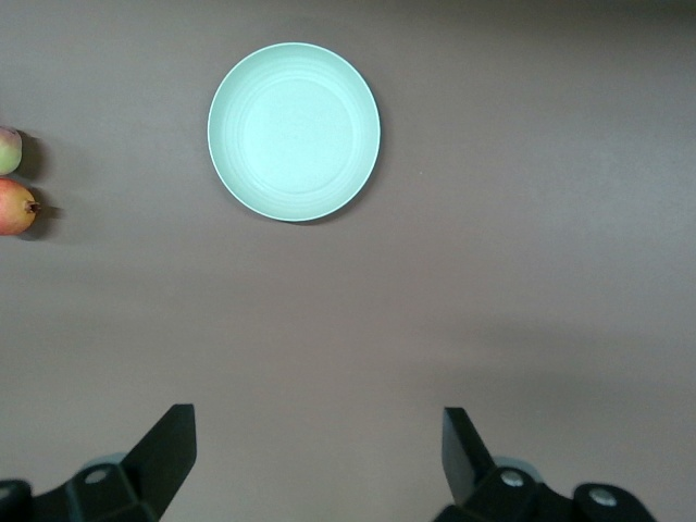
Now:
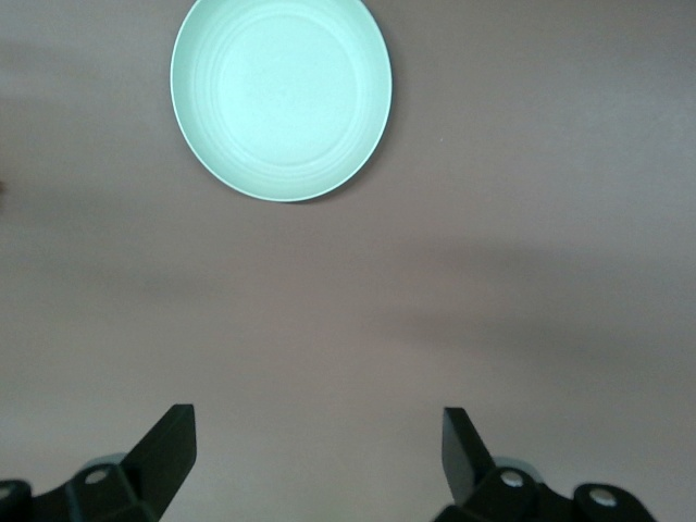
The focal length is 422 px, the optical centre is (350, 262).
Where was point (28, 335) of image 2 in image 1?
[66, 339]
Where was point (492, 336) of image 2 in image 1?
[467, 338]
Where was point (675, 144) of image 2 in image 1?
[604, 178]
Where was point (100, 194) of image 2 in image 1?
[141, 216]
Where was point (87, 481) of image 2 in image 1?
on the gripper
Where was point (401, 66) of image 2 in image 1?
[387, 118]
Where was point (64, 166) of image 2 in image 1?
[114, 194]
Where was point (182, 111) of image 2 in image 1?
[214, 150]
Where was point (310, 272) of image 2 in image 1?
[313, 282]
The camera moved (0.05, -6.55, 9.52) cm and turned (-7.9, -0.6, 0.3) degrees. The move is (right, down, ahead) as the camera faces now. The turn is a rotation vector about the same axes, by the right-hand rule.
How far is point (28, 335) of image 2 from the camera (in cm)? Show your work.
In image 1: (66, 339)
Lens distortion: small
Corrected for the turn = (66, 339) rotated by (7.9, 0.6, -0.3) degrees = (77, 281)
Disparity in y = 281 - 335 = -54 px
Pixels from centre = 281 - 262 = 19 px
Depth = (focal length · move down - pixels from centre · move ahead) / disparity = (422 · (-6.55) - 19 · 9.52) / (-54) = (-2764.1 - 180.88) / (-54) = -2944.98 / (-54) = 54.5 cm
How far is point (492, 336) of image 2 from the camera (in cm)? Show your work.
In image 1: (467, 338)
Lens distortion: small
Corrected for the turn = (467, 338) rotated by (7.9, 0.6, -0.3) degrees = (470, 279)
Disparity in y = 279 - 336 = -57 px
Pixels from centre = 279 - 262 = 17 px
Depth = (focal length · move down - pixels from centre · move ahead) / disparity = (422 · (-6.55) - 17 · 9.52) / (-57) = (-2764.1 - 161.84) / (-57) = -2925.94 / (-57) = 51.3 cm
